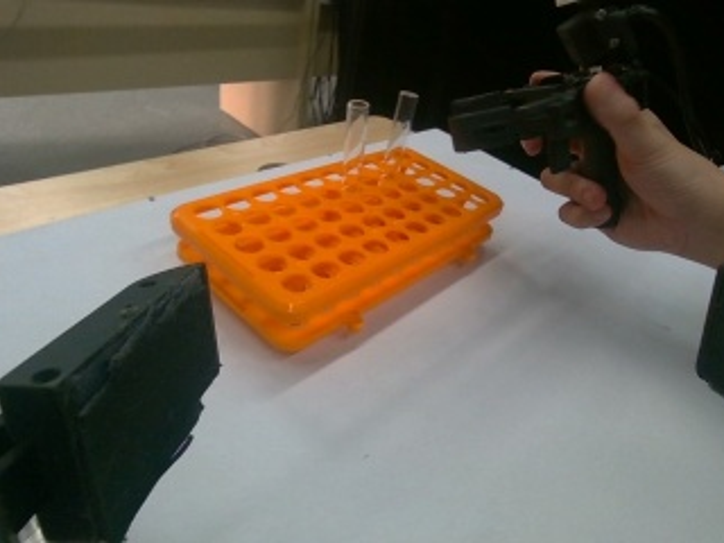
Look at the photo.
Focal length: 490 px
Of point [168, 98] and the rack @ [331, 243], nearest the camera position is the rack @ [331, 243].
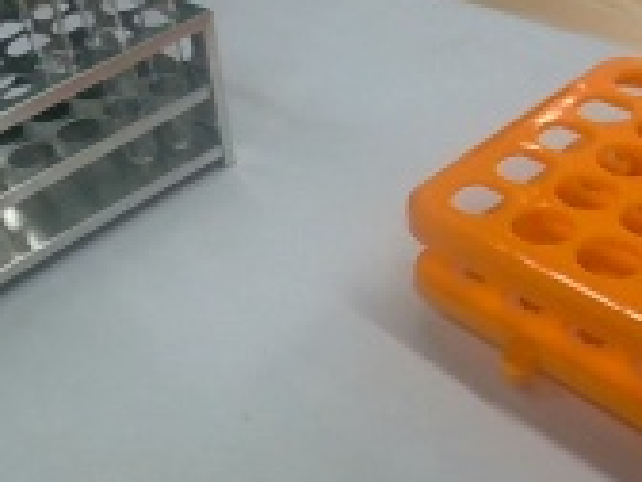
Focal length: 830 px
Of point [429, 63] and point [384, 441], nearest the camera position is point [384, 441].
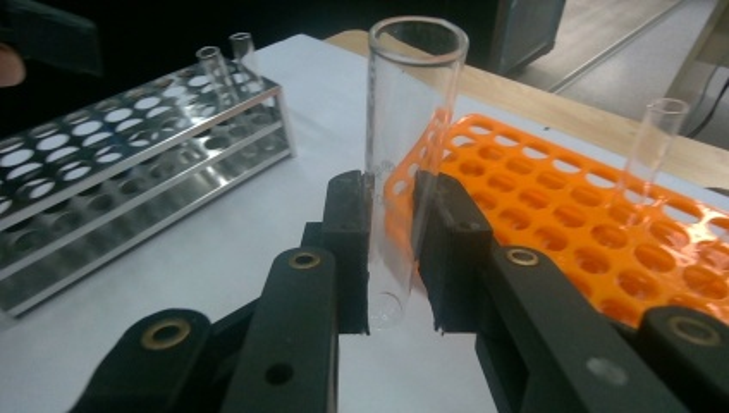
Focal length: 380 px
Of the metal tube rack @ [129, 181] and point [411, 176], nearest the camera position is point [411, 176].
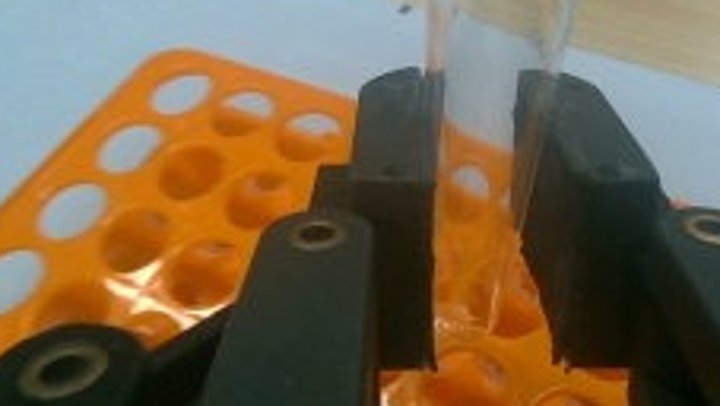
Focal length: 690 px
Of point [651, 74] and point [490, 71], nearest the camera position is point [490, 71].
